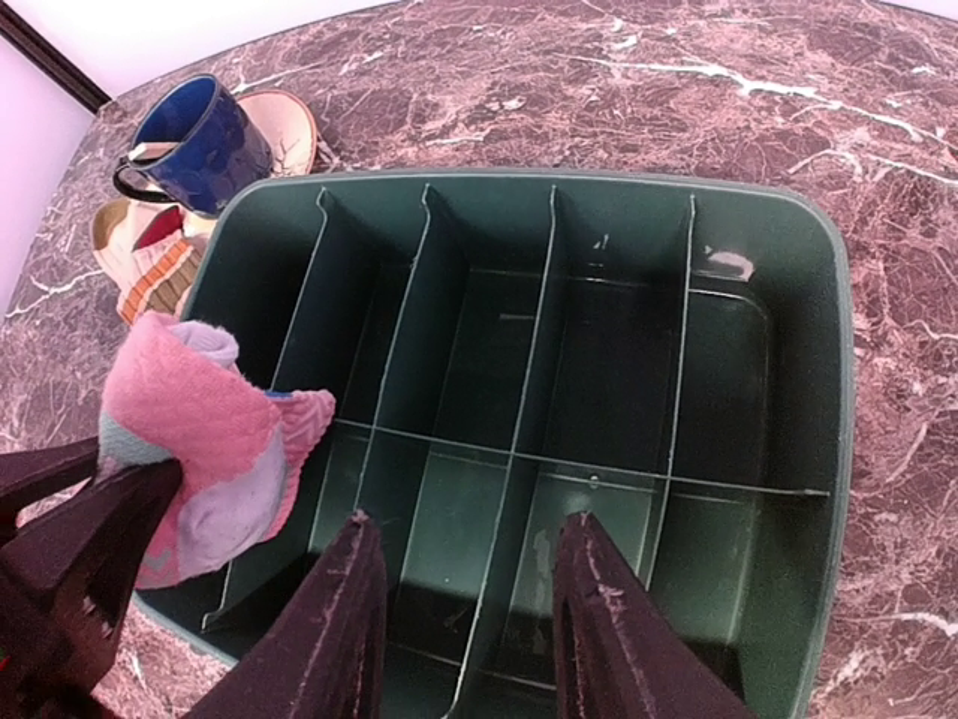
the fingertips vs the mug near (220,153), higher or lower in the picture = Lower
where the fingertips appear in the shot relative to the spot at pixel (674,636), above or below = Above
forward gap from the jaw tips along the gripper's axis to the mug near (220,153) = 11.4 inches
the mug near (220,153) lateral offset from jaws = Left: 7.0 inches
